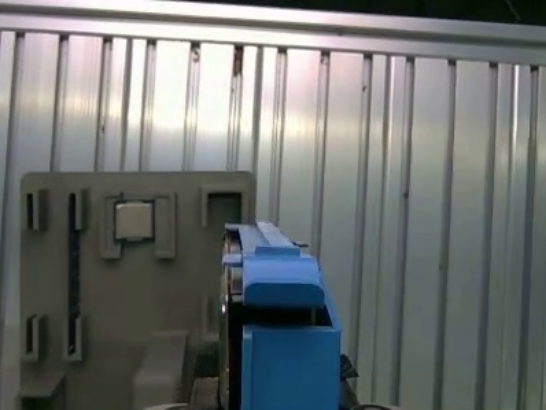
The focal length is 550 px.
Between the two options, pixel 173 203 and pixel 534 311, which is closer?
pixel 173 203

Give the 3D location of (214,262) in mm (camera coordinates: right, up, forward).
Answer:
(-52, -51, 485)

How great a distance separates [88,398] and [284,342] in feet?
1.392

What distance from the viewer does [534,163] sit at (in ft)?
1.729

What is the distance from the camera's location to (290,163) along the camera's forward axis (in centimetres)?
50.0

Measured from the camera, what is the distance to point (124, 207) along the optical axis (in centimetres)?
46.4

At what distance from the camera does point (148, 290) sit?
480 millimetres

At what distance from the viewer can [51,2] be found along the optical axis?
0.469 m

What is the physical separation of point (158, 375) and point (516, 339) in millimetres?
346

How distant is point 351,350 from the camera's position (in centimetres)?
51.2

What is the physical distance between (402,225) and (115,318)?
10.75 inches

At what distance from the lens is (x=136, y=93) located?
0.483m

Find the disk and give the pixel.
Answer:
(277,343)

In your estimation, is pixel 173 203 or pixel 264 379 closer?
pixel 264 379

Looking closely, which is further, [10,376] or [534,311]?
[534,311]

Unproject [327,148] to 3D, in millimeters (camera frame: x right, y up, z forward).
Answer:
(49, 52, 503)

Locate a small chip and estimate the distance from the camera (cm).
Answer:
(133, 222), 46.8 cm

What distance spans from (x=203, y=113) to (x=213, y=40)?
68 mm

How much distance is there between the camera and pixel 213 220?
1.578ft
